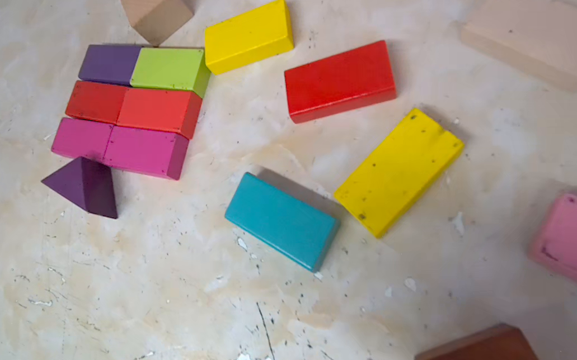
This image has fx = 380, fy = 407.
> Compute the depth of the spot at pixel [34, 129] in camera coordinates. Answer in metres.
Around 0.322 metres.
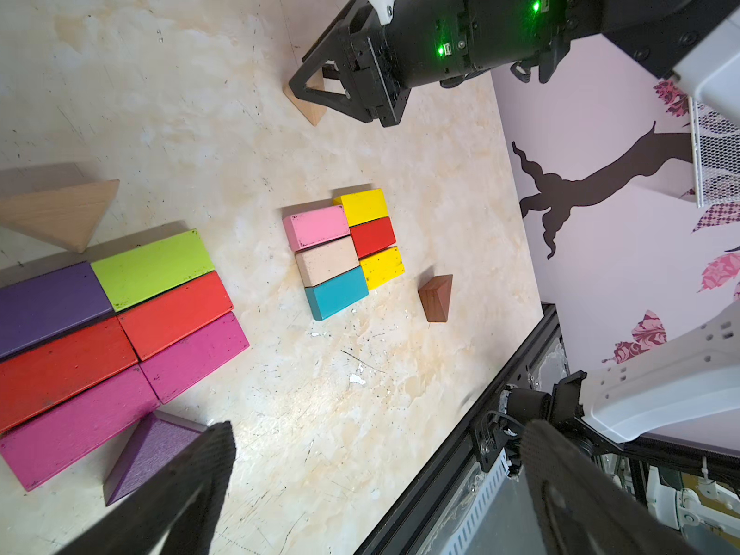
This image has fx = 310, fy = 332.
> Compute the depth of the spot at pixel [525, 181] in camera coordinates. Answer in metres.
Around 0.701 metres.
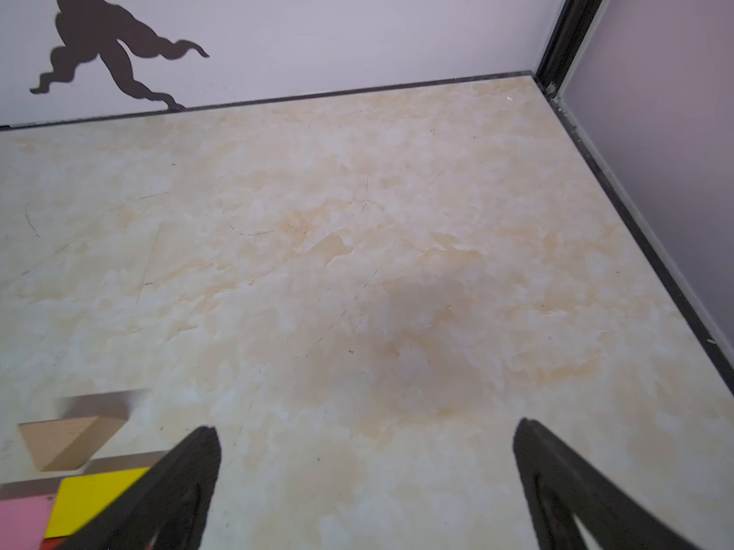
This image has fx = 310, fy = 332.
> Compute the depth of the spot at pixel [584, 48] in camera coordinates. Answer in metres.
Around 0.394 metres.
